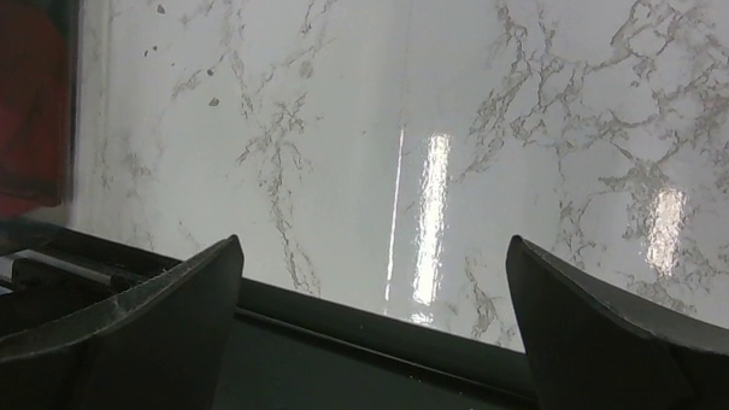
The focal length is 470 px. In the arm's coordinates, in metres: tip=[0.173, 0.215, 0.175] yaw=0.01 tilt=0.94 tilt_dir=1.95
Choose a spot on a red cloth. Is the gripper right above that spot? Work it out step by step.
Red cloth: pixel (31, 54)
Spot straight below the gripper: (490, 215)
Gap right in the picture: about -0.392 m
Gap up in the picture: about 0.136 m
Picture right, in the arm's axes = (cos(yaw), sin(yaw)) = (cos(0.01), sin(0.01)) = (1.000, 0.010)
Picture up, in the arm's axes = (-sin(yaw), cos(yaw)) = (-0.010, 1.000)
Move = gap right * picture right + gap up * picture up = -0.392 * (1.000, 0.010) + 0.136 * (-0.010, 1.000) = (-0.393, 0.132) m
Target = tip + move = (0.173, 0.215) + (-0.393, 0.132) = (-0.220, 0.347) m
Distance to move = sqrt((-0.393)^2 + 0.132^2) = 0.415 m
Lined up (within 0.02 m)? 0.415 >= 0.02, so no
